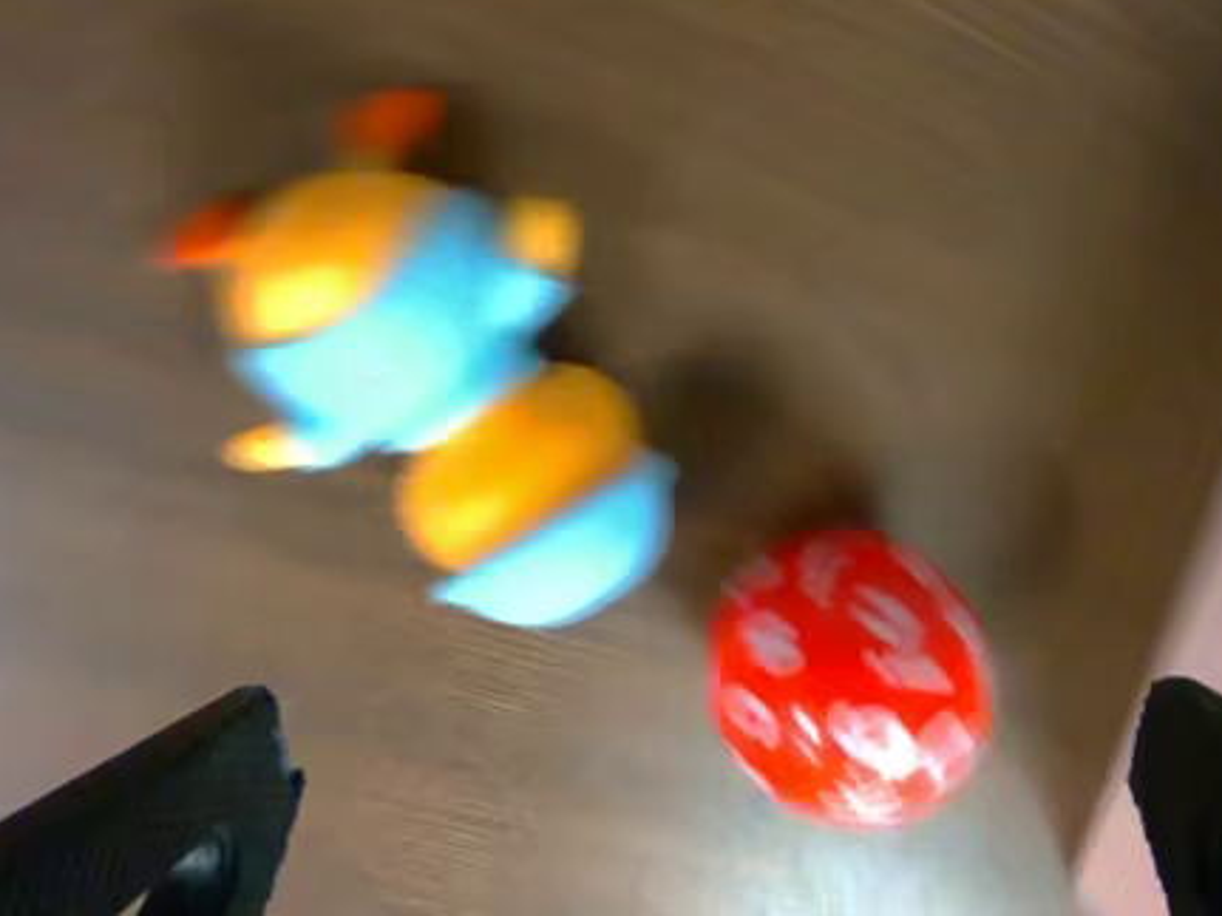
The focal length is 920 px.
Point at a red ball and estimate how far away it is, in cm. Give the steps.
Pixel: (849, 687)
Edges: (838, 531), (859, 828)
Span in pixels = √((859 - 838)² + (828 - 531)²) = 298 px
Real span ≈ 6.3 cm
Depth = focal length × real span / span in pixels = 920 × 6.3 / 298 = 19.4 cm
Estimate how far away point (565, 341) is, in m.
0.221
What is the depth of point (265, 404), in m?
0.209
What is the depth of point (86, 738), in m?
0.213
